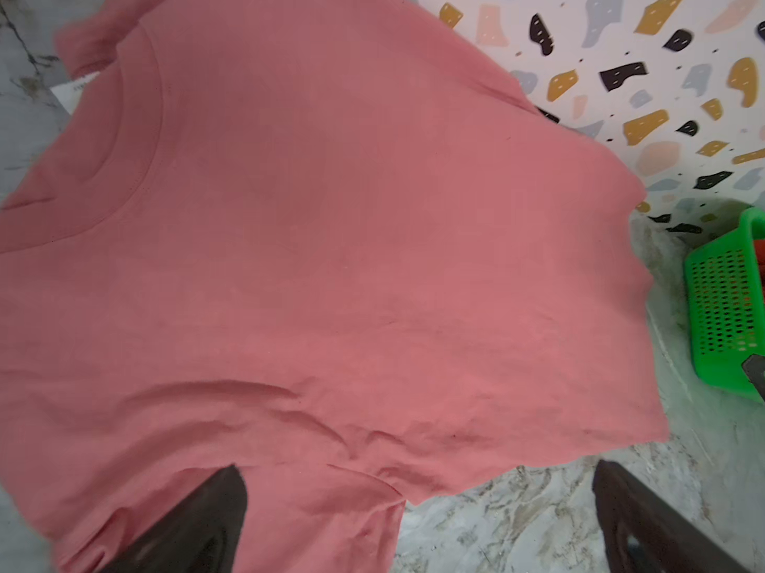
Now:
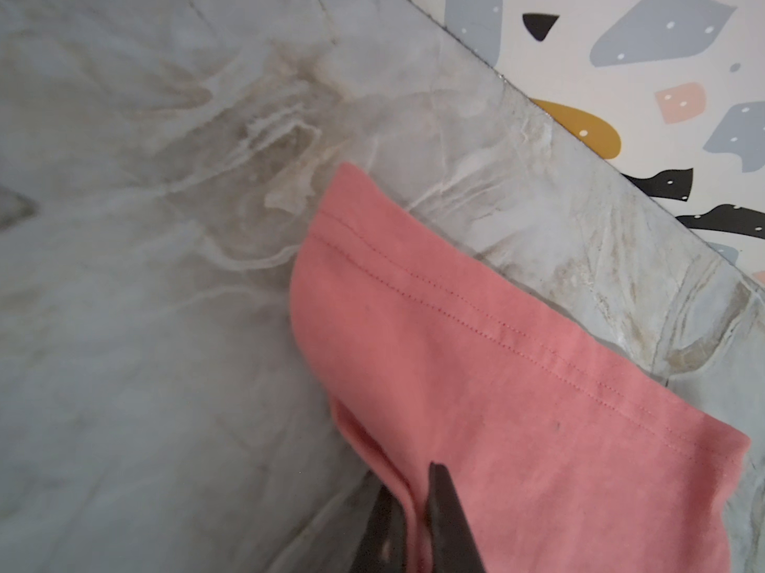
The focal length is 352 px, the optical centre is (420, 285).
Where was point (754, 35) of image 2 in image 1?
out of view
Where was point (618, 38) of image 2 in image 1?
out of view
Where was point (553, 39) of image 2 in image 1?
out of view
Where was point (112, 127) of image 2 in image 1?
out of view
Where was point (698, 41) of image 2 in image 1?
out of view
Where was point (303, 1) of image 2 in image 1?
out of view
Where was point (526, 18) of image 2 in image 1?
out of view
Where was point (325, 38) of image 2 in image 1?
out of view
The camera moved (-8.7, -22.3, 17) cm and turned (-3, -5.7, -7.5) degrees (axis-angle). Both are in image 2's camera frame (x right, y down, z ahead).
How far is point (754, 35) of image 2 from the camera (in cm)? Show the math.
In image 1: out of view, so can't triangulate
Depth by eye ≈ 12.2 cm
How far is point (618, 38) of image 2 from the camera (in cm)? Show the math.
In image 1: out of view, so can't triangulate
Depth by eye ≈ 13.5 cm
